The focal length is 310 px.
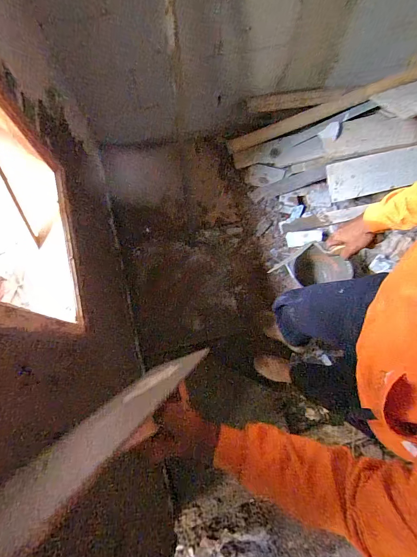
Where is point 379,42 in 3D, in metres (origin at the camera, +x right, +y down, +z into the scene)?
(0.612, -0.845, 1.097)

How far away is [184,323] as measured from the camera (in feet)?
4.512

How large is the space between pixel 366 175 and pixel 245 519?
143.5 centimetres

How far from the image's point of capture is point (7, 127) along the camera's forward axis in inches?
23.84

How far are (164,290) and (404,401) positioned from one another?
1.155m

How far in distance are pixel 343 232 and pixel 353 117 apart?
3.050ft

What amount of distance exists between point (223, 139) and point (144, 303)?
2.713 ft

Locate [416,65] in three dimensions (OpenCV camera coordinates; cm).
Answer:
(78.4, -79.9, 115.3)

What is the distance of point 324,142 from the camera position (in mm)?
1329

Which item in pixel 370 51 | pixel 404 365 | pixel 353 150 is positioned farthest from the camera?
pixel 353 150

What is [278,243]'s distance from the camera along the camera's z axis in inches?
56.38

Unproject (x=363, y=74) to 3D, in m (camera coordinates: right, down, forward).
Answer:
(0.613, -0.806, 1.212)

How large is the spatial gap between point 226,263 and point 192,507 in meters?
0.983

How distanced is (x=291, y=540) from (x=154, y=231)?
1367mm

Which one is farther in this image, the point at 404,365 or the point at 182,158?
the point at 182,158

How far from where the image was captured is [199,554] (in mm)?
1148

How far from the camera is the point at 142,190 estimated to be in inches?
55.14

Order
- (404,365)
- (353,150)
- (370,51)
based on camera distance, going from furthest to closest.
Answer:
(353,150) > (370,51) > (404,365)

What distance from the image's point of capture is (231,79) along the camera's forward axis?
121.4 cm

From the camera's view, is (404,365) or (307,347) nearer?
(404,365)

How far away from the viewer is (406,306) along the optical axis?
1.105 feet

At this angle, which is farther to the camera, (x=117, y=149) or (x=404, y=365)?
(x=117, y=149)

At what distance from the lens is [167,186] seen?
4.701ft
